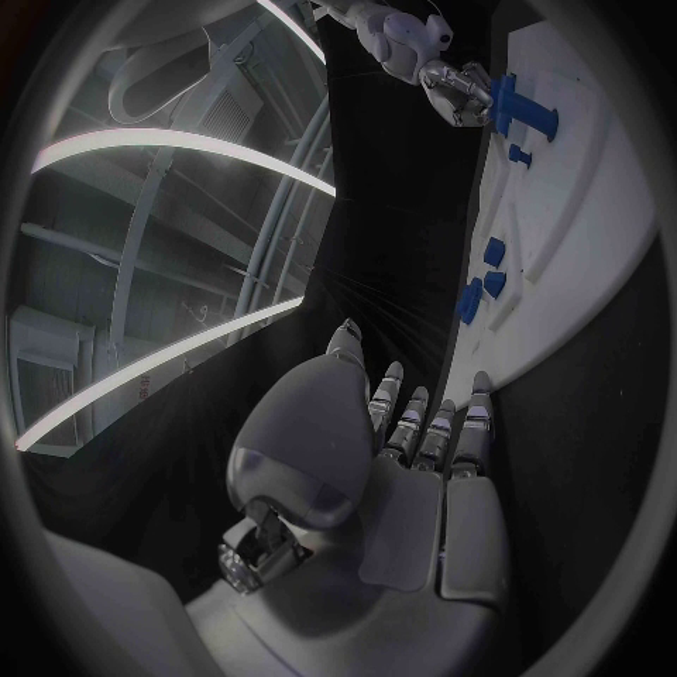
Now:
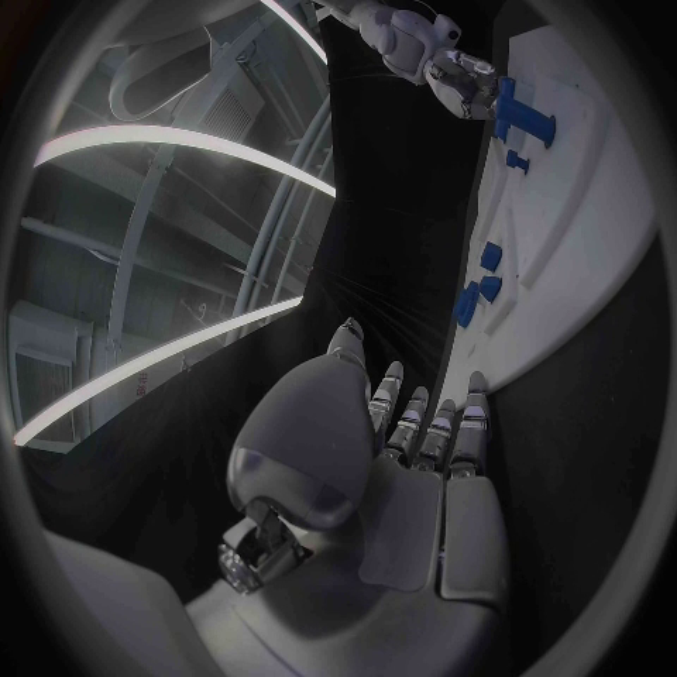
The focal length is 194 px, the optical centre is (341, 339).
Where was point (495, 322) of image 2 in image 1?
[500, 318]
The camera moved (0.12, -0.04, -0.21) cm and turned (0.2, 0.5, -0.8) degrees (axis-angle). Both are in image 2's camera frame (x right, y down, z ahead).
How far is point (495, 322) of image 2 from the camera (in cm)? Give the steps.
In image 1: (500, 318)
Lens distortion: too large to triangulate
Depth by eye ≈ 10.5 cm
